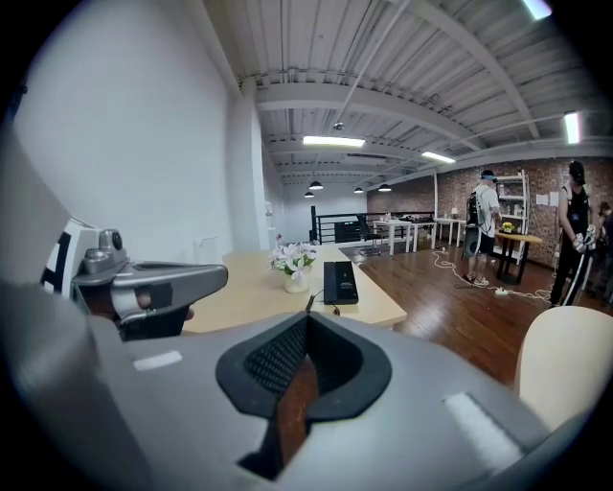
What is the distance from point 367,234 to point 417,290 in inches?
69.85

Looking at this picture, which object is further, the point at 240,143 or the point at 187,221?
the point at 240,143

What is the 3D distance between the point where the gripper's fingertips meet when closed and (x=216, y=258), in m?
0.842

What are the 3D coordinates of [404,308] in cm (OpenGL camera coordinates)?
(104.3, -75.0, -133.3)

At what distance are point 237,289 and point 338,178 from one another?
5387 millimetres

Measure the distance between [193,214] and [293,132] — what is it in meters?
3.123

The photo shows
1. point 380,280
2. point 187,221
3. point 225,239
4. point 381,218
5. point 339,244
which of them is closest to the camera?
point 187,221

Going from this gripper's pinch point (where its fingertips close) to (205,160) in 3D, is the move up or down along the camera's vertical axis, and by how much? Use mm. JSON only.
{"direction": "up", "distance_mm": 696}

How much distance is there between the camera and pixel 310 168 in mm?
4805

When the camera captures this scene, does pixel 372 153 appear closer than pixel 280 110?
No

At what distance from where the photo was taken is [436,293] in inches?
57.13

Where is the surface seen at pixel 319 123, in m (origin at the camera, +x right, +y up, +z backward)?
(0.196, 2.468, -2.538)

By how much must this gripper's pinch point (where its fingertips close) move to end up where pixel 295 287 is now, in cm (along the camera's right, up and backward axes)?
(-4.9, -12.7, -42.9)

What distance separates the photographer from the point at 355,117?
2299mm

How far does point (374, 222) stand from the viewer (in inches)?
140.89

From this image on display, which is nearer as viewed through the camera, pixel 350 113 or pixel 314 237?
pixel 350 113

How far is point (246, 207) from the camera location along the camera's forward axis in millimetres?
1473

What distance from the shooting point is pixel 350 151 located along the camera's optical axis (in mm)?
3467

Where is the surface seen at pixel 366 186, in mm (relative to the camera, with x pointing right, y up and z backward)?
(2224, 2129, -5283)

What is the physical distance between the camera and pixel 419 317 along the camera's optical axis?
114.7 centimetres

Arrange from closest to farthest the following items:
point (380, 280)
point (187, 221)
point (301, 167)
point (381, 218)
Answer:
point (187, 221) → point (380, 280) → point (381, 218) → point (301, 167)

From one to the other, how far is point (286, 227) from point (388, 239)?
137.67 inches

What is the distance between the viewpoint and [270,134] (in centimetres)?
282.9

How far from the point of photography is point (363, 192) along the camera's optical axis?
525.8cm

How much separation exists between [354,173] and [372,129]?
2.190 meters

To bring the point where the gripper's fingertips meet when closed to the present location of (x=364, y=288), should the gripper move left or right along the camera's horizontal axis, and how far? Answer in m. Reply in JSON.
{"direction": "right", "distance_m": 0.225}

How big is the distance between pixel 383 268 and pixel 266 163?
3.573 meters
